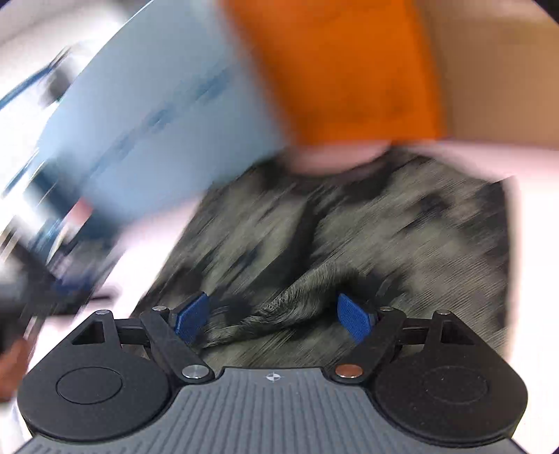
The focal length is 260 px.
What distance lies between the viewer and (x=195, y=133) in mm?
322

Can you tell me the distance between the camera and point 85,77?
0.247 m

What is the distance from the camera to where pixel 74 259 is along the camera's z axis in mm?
371

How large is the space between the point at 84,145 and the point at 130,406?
17.70 inches

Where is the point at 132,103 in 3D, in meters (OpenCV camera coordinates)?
(-0.195, -0.179, 0.287)

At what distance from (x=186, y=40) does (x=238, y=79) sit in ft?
0.269

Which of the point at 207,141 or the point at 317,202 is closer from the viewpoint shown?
the point at 317,202

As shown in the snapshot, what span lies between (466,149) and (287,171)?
0.202 m

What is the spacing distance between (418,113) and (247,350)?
287mm

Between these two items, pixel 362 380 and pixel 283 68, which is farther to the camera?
pixel 283 68

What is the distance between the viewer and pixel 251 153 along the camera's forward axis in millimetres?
338

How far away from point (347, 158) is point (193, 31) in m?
0.232

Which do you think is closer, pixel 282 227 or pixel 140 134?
pixel 282 227

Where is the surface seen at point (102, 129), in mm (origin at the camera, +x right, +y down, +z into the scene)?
(-264, -162, 313)

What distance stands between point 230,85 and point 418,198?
23.9 cm

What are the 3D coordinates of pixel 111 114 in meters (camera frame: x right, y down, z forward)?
(-0.237, -0.175, 0.296)

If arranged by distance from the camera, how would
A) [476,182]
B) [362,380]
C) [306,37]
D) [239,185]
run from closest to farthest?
[362,380]
[476,182]
[306,37]
[239,185]

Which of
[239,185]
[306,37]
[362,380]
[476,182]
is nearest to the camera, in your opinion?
[362,380]

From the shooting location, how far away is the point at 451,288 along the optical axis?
0.135 m

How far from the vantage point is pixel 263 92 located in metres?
0.288

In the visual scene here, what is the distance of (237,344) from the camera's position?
17.9 centimetres

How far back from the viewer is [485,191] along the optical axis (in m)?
0.159

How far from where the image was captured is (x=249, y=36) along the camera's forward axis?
0.826ft
